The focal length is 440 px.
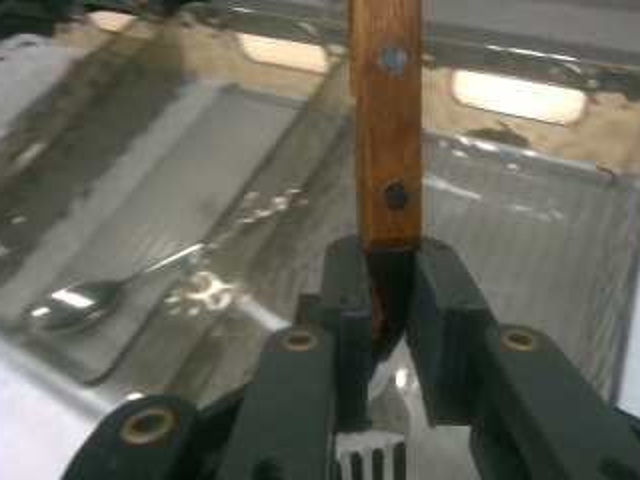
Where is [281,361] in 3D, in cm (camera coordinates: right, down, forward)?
(-0.6, 1.8, 6.4)

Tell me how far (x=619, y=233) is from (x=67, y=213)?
369mm

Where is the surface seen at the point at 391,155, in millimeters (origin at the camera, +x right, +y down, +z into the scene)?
(15, -18, 89)

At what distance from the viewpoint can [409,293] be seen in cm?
9.7

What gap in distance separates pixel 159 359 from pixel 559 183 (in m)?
0.263

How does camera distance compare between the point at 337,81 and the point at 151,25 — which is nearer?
the point at 337,81

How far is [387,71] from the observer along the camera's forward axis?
85 mm

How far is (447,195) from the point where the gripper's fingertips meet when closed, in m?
0.197

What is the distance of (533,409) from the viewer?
52 mm

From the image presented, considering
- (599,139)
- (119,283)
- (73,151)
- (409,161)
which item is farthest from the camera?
(73,151)

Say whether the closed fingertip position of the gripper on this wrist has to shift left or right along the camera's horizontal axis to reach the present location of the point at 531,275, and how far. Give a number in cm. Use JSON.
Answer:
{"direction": "right", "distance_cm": 10.9}

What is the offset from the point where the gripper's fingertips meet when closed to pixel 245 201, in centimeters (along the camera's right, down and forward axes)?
(-5.5, -2.7, 11.9)

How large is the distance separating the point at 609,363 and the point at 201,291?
0.596 ft

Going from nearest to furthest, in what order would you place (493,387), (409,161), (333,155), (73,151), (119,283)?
(493,387), (409,161), (333,155), (119,283), (73,151)

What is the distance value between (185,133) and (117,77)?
66 mm

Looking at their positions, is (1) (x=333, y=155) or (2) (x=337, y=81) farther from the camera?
(2) (x=337, y=81)

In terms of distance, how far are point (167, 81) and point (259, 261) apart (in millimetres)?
230

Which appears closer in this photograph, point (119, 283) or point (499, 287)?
point (499, 287)

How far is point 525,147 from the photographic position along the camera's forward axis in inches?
11.60

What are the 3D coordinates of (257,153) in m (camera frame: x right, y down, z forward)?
(-0.049, -0.069, 0.349)

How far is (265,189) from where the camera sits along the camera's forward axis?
0.242 meters

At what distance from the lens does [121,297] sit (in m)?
0.298

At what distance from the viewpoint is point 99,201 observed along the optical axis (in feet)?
1.129

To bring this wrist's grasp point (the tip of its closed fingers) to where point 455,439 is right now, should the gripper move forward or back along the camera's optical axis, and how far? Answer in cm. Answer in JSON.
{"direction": "forward", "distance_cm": 10.0}

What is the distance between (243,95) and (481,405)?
368 mm

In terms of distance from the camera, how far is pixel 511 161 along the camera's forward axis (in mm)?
297

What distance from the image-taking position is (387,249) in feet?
0.313
